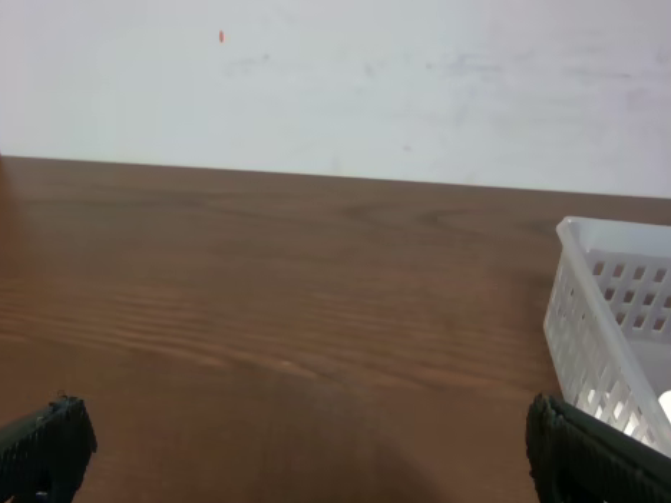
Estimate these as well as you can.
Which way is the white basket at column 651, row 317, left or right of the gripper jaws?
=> right
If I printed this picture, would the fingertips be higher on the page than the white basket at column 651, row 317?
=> no
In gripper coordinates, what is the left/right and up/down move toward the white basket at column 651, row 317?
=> 25.7 cm to the right / 11.6 cm down
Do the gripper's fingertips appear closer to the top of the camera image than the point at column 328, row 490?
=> yes
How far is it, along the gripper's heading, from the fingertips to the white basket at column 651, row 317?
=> 21.6 cm
